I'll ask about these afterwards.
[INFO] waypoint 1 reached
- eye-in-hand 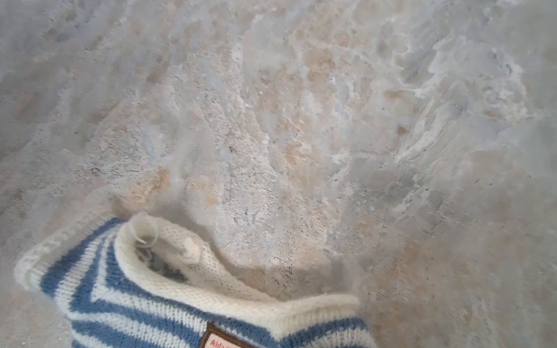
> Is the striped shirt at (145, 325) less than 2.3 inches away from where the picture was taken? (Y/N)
N
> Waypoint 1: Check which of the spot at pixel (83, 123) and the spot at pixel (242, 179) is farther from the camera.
The spot at pixel (83, 123), by depth.
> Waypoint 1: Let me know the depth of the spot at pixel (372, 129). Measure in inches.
5.9 inches or so.
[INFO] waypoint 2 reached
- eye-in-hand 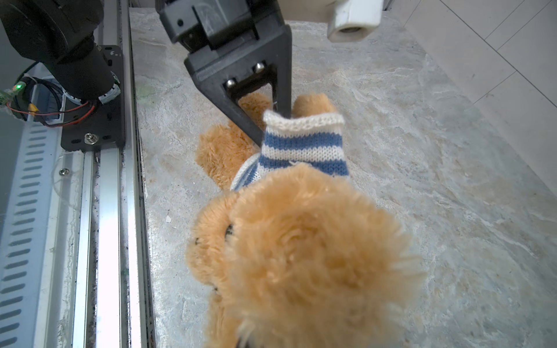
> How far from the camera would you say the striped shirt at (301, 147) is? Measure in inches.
Estimated at 4.4 inches.
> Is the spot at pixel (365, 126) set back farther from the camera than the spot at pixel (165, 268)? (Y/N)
Y
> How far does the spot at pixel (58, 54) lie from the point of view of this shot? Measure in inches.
Roughly 8.3 inches from the viewpoint.
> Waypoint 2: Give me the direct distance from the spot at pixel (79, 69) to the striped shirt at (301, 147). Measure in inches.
Estimated: 12.4 inches.
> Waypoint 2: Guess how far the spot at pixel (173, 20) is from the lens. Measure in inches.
I'd say 4.7 inches.
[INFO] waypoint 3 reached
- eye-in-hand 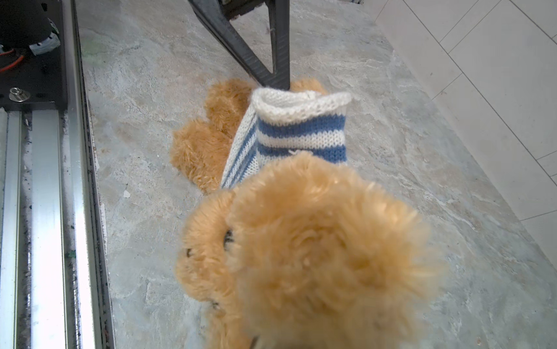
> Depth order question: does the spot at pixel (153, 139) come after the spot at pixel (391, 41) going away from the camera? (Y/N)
N
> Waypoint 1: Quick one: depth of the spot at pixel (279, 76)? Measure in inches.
6.8 inches from the camera.
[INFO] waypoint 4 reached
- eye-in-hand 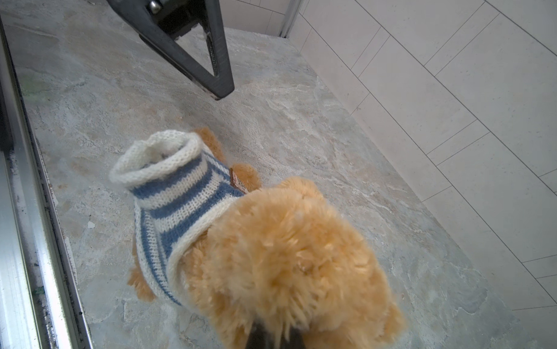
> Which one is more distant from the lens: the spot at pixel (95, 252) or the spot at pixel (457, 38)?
That's the spot at pixel (457, 38).
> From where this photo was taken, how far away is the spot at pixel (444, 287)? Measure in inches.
Looks like 17.2 inches.
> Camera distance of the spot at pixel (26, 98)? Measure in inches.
Maybe 10.5 inches.
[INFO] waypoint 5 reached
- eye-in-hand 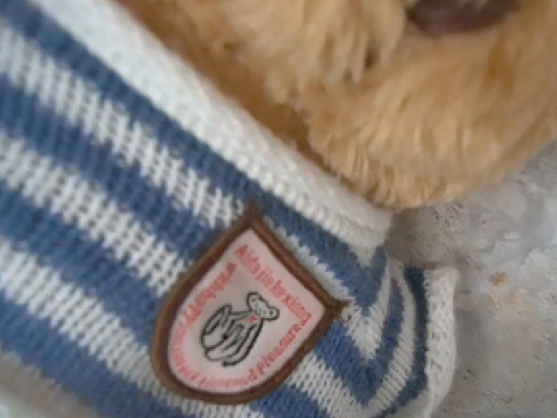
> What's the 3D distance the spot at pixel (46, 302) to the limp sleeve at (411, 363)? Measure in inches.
Around 3.4 inches.
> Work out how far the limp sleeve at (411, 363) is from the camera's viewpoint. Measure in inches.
Somewhere near 4.6 inches.
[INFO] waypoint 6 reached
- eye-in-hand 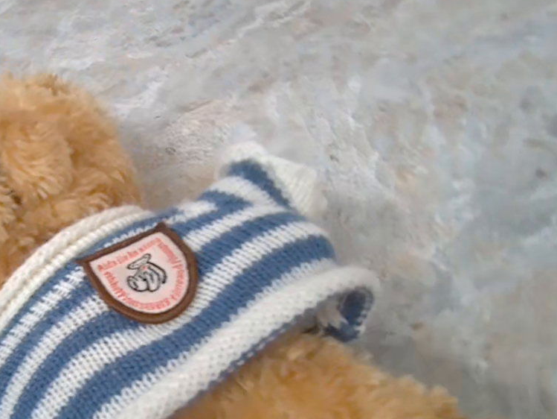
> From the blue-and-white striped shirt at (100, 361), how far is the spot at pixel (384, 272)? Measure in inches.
approx 6.5 inches
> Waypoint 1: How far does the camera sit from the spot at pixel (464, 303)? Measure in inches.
Looks like 4.6 inches.
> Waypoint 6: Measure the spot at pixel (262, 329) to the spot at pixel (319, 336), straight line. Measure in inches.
Estimated: 1.0 inches.
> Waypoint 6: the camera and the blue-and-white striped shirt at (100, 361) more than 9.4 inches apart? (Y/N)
N
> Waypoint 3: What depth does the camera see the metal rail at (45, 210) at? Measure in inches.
Maybe 8.4 inches.
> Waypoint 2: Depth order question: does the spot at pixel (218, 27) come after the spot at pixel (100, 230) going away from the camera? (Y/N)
N
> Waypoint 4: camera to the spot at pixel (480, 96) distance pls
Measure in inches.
Approximately 19.7 inches.
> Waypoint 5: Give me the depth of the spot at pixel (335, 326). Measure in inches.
4.2 inches, roughly.
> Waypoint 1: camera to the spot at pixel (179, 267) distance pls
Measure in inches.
The camera is 6.2 inches from the spot at pixel (179, 267).
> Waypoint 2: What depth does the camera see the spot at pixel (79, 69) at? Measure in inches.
Maybe 9.7 inches.
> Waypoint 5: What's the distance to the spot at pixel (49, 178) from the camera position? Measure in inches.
Roughly 3.5 inches.
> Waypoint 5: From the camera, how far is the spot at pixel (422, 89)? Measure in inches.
About 3.1 inches.
